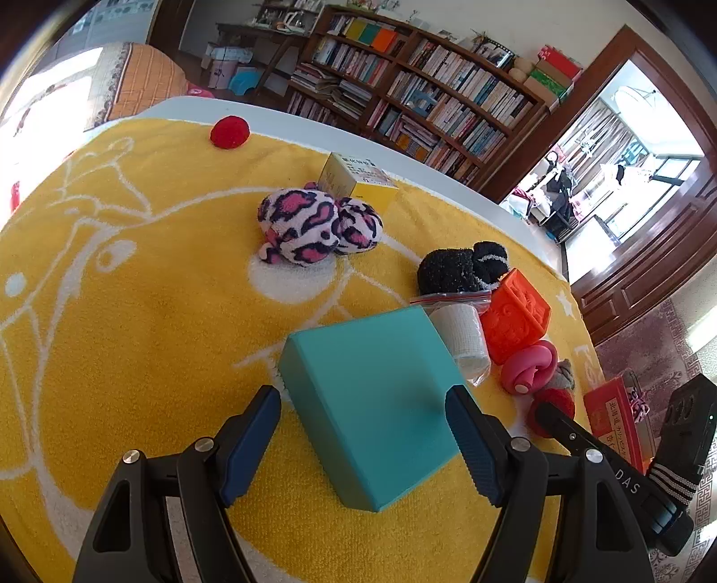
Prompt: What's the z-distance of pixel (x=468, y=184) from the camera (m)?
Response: 1.313 metres

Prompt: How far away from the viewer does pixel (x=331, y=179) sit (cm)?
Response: 20.7 centimetres

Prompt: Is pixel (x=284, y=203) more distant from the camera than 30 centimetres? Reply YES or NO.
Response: NO

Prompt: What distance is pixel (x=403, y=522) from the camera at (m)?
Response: 0.112 metres

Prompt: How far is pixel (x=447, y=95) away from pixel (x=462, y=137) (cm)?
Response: 27.5 centimetres

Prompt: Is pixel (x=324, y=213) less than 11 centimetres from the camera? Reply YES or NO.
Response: NO

